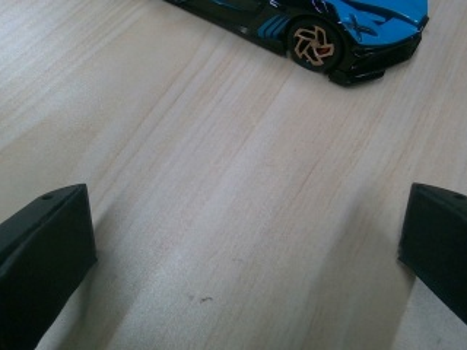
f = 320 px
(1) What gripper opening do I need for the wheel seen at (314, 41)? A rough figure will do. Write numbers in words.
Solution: two centimetres
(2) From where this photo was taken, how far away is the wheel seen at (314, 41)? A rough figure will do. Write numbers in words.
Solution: twelve centimetres
